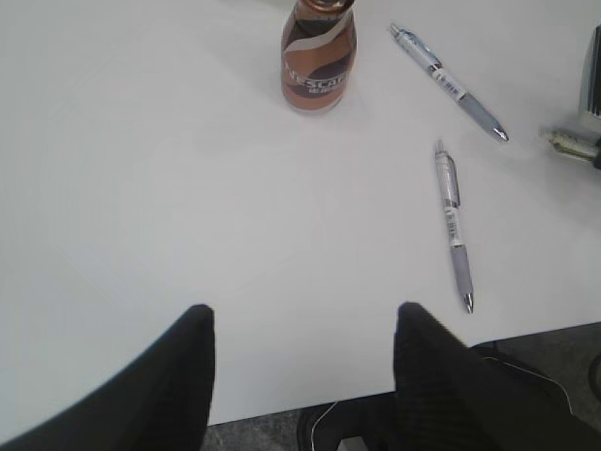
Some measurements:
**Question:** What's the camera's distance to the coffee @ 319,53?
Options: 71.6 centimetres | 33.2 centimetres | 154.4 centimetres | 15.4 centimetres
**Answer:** 33.2 centimetres

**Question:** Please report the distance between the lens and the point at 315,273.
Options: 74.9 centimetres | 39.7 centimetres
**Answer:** 39.7 centimetres

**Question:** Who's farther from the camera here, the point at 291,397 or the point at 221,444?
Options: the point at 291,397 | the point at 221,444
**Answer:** the point at 221,444

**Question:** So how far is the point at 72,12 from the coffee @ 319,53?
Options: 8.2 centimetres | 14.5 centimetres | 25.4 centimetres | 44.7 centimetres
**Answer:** 25.4 centimetres

